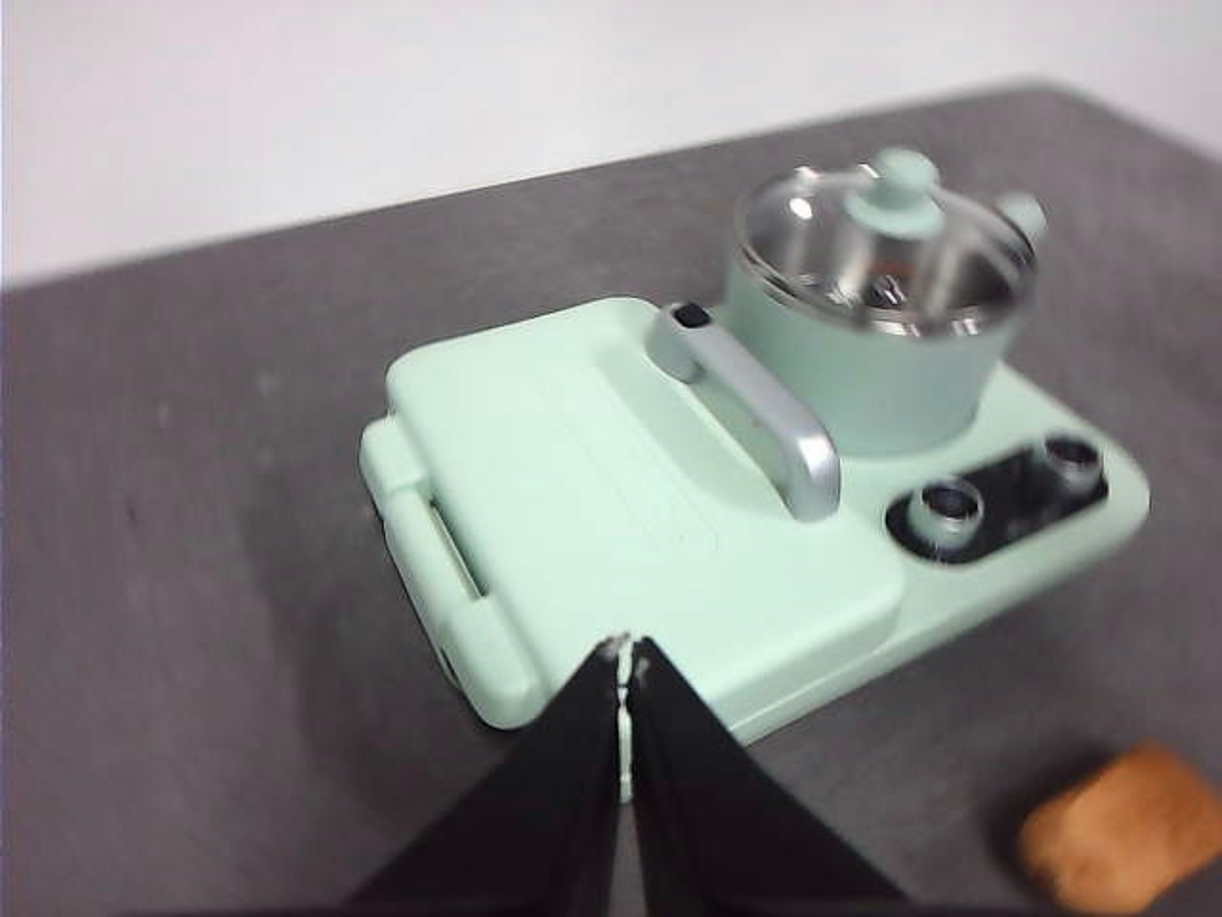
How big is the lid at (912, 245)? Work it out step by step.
Physical size ≈ 15.8 cm
Endpoints: (740, 200), (1032, 277)
Size in the image = sqrt((1032 - 740)^2 + (277 - 200)^2) = 302 px
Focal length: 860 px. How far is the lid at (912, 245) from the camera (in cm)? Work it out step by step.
Depth = focal length * physical size / size in the image = 860 * 15.8 / 302 = 45.0 cm
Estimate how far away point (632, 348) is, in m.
0.477
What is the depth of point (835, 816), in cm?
38.2
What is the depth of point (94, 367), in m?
0.579
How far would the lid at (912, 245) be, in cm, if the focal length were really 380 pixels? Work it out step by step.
Depth = focal length * physical size / size in the image = 380 * 15.8 / 302 = 19.9 cm
